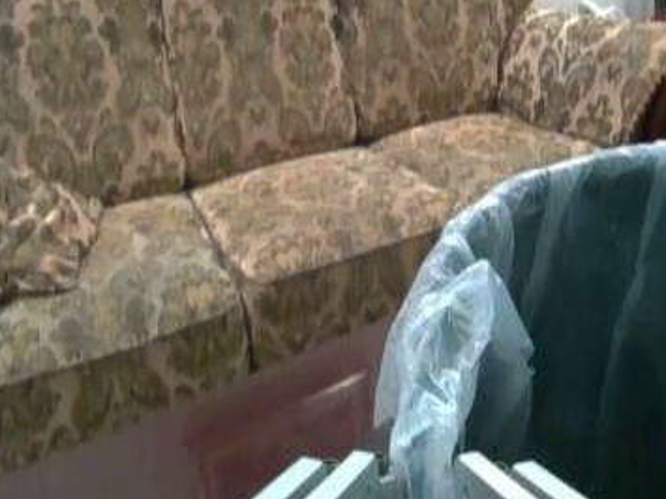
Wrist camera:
measured depth of the liner near column 447, row 349	21 cm.
farther target (point column 366, row 134, point column 529, row 265)	Point column 366, row 134.
point column 207, row 19 z-depth	178 cm.
estimated depth of point column 364, row 173	166 cm.
lens-to-point column 593, row 27 distance	185 cm.
point column 190, row 119 depth estimate	179 cm.
estimated 3D distance, point column 143, row 119 to the liner near column 447, row 349	166 cm.
